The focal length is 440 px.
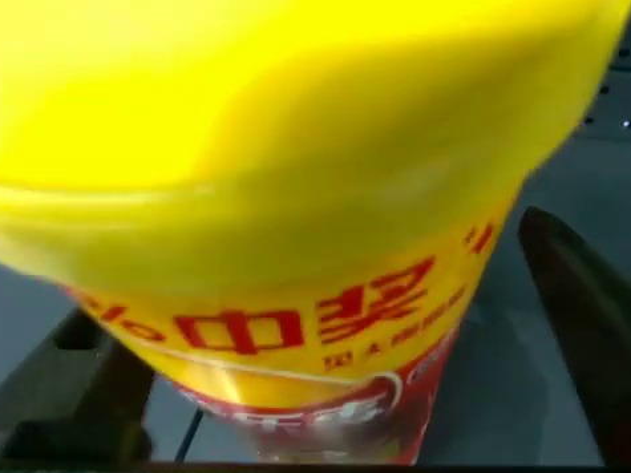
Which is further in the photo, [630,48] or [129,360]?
[630,48]

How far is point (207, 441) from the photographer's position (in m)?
0.216

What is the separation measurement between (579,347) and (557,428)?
0.452 ft

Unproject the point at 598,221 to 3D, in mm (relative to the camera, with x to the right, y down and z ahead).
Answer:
(172, -9, 260)

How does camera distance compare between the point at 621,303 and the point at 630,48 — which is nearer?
the point at 621,303

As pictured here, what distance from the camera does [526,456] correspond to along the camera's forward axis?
192 mm

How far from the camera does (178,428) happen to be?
221 millimetres

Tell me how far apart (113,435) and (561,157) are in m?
0.310

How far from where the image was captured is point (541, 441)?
0.195 meters

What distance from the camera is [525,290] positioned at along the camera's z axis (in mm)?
238

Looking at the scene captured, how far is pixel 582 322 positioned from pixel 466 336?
143mm

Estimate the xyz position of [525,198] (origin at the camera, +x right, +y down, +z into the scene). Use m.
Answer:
(0.133, -0.024, 0.272)

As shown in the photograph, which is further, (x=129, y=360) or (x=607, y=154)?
(x=607, y=154)

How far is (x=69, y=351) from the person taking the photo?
0.248ft

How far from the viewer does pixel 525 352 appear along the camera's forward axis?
21.8 cm

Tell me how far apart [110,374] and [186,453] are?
0.163 meters

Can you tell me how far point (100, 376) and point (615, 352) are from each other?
0.091 meters

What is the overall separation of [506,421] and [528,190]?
0.146 meters

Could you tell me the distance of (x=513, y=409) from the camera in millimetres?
203

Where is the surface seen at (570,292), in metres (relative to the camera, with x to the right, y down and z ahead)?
(0.055, 0.012, 0.093)

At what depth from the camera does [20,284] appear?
0.285 m
